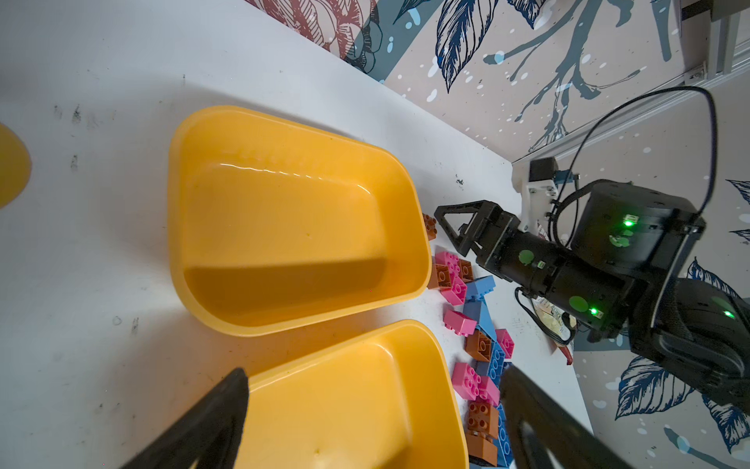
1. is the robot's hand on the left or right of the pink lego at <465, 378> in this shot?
left
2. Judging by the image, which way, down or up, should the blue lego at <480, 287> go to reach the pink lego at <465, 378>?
down
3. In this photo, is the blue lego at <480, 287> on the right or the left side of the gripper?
right
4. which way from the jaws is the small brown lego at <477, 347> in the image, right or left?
right
